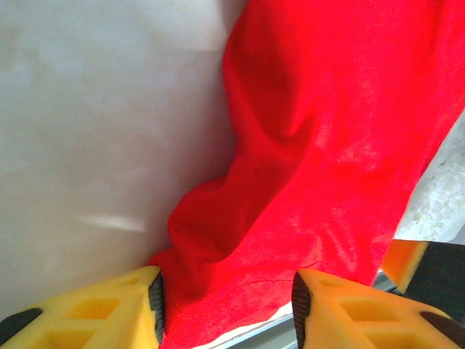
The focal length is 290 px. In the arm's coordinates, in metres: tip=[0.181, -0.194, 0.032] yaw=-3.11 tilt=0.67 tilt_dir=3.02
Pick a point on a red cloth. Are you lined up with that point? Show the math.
Red cloth: at (344, 90)
Going straight down, the gripper lands at: (222, 273)
Gap right in the image: about 0.057 m
Gap up in the image: about 0.051 m
Image right, in the arm's axes = (cos(yaw), sin(yaw)) = (cos(-3.11), sin(-3.11)) = (-1.000, -0.032)
Image up, in the arm's axes = (-sin(yaw), cos(yaw)) = (0.032, -1.000)
Move = gap right * image right + gap up * image up = 0.057 * (-1.000, -0.032) + 0.051 * (0.032, -1.000) = (-0.055, -0.053) m
Target = tip + move = (0.181, -0.194) + (-0.055, -0.053) = (0.126, -0.247) m
Distance to move = sqrt((-0.055)^2 + (-0.053)^2) = 0.076 m
Lined up (within 0.02 m)? 0.076 >= 0.02, so no
